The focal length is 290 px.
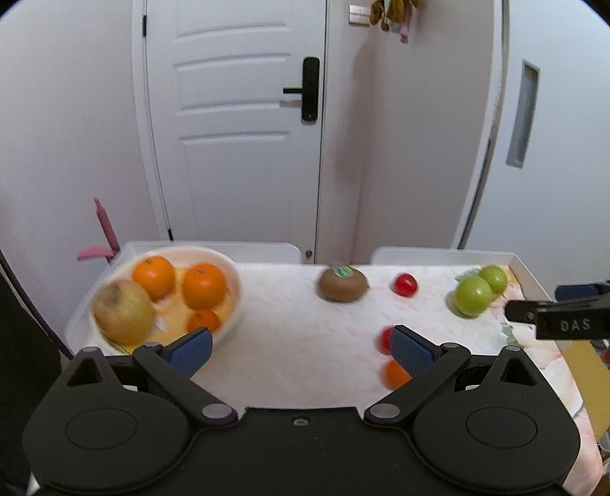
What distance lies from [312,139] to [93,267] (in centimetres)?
97.1

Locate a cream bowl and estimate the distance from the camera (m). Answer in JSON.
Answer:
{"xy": [229, 281], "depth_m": 0.349}

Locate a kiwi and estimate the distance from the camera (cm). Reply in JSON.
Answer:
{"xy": [343, 284], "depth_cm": 33.6}

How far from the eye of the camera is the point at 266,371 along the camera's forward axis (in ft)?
0.882

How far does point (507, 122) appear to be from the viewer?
0.325 metres

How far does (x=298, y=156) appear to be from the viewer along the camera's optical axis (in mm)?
1124

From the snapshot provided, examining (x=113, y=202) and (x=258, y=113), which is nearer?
(x=113, y=202)

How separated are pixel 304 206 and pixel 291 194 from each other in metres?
0.081

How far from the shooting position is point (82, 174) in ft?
2.276

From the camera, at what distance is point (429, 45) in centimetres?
43.5

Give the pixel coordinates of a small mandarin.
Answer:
(204, 319)

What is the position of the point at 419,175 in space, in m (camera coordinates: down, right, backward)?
(-0.209, 0.275, -0.601)

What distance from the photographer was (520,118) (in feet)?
1.041

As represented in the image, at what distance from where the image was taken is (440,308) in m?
0.343

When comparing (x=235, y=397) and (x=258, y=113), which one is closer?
(x=235, y=397)

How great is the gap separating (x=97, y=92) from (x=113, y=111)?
0.131 m

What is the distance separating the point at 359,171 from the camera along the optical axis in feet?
3.818

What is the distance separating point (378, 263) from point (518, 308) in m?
0.231

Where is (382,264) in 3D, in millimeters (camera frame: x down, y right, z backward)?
(-1, 117, -401)

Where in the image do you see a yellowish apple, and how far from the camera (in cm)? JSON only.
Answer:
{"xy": [124, 311], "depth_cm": 24.3}

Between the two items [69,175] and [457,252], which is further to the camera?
[69,175]
